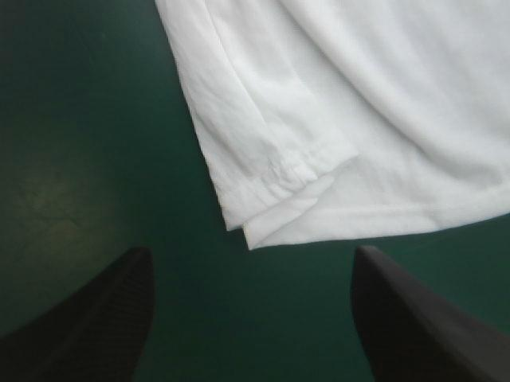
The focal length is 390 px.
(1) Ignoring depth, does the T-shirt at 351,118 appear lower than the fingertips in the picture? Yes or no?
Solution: No.
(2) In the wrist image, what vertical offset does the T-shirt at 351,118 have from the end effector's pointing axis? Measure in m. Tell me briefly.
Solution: A correction of 0.021 meters up.
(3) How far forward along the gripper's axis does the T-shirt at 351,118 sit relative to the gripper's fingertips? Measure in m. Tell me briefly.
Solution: 0.115 meters along the approach axis.
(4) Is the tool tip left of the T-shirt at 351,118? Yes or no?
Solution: yes
